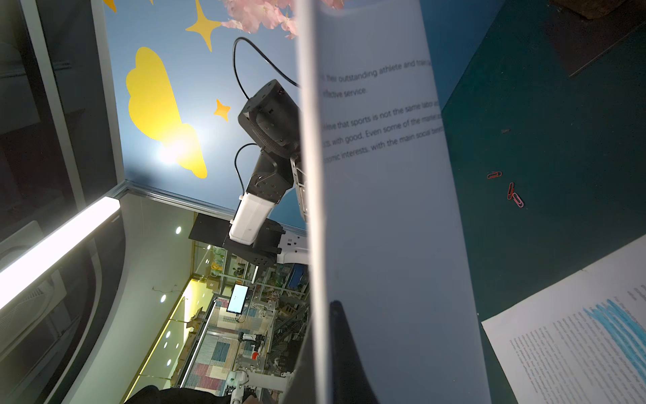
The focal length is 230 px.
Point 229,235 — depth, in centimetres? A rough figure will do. 49
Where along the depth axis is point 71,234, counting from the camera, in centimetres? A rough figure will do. 64
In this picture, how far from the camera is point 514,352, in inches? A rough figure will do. 13
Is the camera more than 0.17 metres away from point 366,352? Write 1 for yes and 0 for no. 0
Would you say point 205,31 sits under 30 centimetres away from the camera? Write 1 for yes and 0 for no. 0
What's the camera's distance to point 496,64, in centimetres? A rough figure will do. 50
